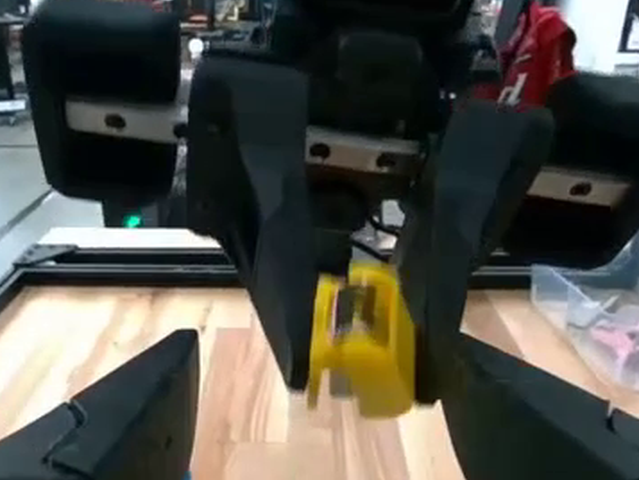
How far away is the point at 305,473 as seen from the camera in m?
0.41

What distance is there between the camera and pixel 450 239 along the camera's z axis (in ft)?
0.45

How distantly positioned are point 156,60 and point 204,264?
0.62m

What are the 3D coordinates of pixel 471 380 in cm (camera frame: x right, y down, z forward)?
(2.4, 2.2, 9.2)

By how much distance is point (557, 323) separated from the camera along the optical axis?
0.63 meters

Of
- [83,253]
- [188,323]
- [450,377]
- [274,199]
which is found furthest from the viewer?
[83,253]

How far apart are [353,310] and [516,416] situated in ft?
0.12

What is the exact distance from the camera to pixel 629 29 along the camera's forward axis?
4516 millimetres

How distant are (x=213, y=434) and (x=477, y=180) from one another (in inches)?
14.31

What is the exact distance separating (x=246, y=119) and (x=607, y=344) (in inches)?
19.76

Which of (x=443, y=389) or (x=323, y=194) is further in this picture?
(x=323, y=194)

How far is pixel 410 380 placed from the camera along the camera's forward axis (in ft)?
0.38

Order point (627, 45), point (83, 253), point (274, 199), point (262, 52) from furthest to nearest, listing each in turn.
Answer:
1. point (627, 45)
2. point (83, 253)
3. point (262, 52)
4. point (274, 199)

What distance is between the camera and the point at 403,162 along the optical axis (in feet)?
0.58

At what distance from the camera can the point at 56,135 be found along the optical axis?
16.1 cm

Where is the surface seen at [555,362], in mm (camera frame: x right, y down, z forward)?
(225, 118, 568)

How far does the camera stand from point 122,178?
0.596 feet

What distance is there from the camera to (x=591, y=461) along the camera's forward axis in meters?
0.06

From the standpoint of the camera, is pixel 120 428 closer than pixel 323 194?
Yes

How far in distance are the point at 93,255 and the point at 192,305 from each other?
0.683 ft

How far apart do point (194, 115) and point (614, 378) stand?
50.0 centimetres

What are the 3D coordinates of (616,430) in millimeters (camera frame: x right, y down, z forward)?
(35, 22, 69)

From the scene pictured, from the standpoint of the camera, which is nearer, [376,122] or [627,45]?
[376,122]
